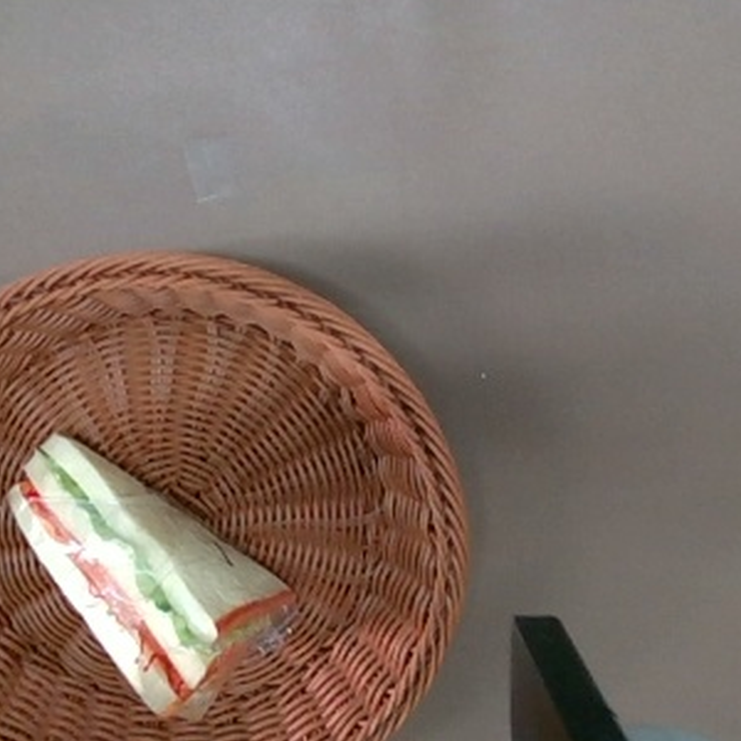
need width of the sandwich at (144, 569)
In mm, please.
Approx. 69 millimeters.
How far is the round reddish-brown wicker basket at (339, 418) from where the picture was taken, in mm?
Approx. 495 millimeters.
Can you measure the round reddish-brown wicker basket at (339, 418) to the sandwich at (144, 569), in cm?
Approx. 12.8 centimeters.
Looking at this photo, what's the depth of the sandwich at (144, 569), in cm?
Approx. 42.4 centimeters.
